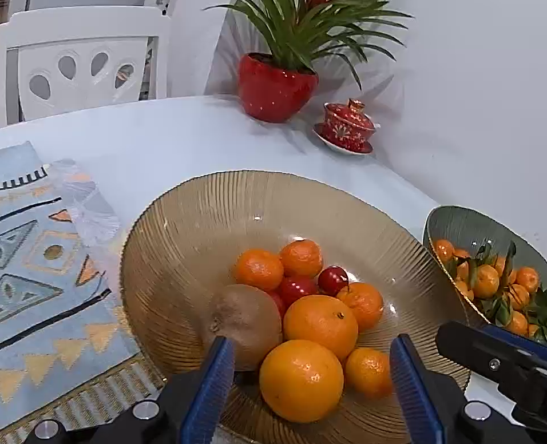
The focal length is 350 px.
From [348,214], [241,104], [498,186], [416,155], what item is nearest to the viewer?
[348,214]

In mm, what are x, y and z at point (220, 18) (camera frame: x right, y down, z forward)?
(-114, -411, 621)

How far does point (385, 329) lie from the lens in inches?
11.91

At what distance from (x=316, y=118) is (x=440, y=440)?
740 millimetres

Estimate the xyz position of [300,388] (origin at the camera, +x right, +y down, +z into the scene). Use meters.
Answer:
(0.014, 0.098, 0.193)

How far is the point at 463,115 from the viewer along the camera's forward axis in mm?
546

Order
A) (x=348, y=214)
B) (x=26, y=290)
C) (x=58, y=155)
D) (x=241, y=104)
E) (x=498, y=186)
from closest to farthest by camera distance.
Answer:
1. (x=26, y=290)
2. (x=348, y=214)
3. (x=58, y=155)
4. (x=498, y=186)
5. (x=241, y=104)

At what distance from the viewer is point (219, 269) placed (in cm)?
31.2

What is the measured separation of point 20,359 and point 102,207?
0.175 metres

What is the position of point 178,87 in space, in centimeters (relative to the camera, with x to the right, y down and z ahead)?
(-22.5, -31.3, 76.2)

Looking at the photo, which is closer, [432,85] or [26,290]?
[26,290]

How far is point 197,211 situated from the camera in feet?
0.999

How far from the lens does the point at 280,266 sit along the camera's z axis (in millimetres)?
302

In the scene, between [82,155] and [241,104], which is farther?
[241,104]

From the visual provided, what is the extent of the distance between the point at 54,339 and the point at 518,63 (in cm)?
70.4

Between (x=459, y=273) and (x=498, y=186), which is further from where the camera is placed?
(x=498, y=186)

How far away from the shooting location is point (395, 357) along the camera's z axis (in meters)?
0.104

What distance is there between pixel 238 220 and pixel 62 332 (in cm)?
18.9

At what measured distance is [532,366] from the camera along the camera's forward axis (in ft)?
0.323

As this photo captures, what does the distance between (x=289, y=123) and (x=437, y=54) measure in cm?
32.3

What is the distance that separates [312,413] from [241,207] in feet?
0.660

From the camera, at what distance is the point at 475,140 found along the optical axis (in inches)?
21.29

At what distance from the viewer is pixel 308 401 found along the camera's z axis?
192 millimetres
